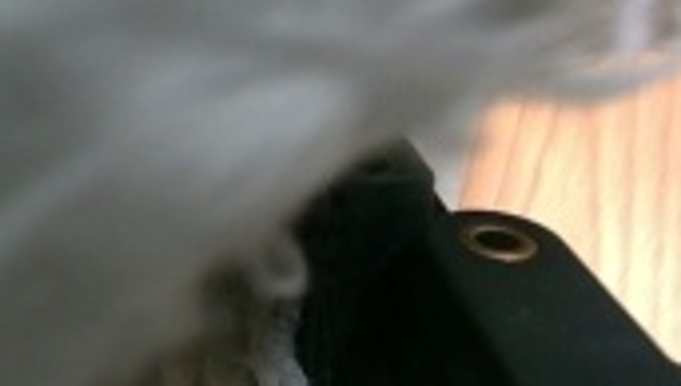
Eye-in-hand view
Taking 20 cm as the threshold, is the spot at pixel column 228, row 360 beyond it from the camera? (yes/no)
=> no
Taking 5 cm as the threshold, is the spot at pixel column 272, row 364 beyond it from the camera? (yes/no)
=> yes
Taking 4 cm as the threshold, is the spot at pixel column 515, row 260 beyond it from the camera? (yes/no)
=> yes
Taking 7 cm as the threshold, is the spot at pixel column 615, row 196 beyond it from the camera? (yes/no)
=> yes
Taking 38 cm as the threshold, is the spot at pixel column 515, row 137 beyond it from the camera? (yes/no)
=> no
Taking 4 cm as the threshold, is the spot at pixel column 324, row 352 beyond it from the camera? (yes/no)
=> yes
